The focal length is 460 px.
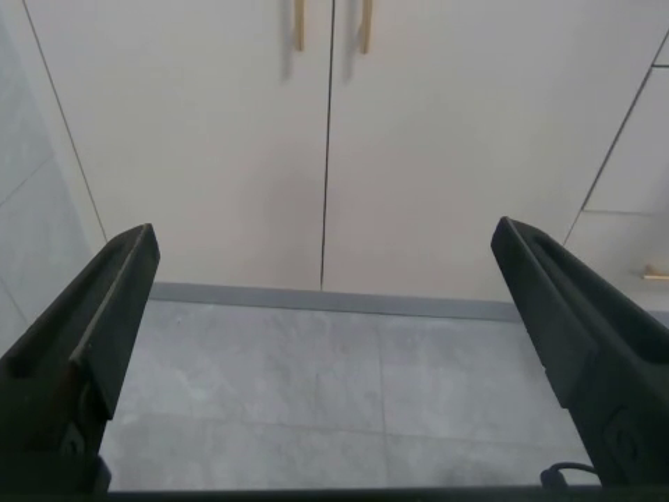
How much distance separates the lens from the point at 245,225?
759 mm

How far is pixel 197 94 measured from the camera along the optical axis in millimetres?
612

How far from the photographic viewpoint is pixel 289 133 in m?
0.650

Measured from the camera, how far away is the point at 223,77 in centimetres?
59.7

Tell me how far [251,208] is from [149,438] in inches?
16.59

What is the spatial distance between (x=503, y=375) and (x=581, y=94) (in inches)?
20.04

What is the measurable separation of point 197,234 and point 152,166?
0.468ft

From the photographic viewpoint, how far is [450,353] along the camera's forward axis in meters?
0.900

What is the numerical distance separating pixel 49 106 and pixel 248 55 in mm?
307

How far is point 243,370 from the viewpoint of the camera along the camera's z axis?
84.1cm

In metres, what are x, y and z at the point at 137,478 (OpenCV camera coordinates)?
(-0.310, 0.359, 0.678)

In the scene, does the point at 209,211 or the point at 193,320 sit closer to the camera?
the point at 209,211

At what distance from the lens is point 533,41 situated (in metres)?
0.569

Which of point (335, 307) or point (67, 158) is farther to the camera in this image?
point (335, 307)

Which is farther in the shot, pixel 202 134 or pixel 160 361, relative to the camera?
pixel 160 361

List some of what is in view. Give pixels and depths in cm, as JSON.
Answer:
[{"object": "floor", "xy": [266, 405], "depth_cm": 79.2}]

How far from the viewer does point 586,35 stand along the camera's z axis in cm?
56.5

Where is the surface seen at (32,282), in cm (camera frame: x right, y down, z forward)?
(-44.9, 4.6, 63.2)
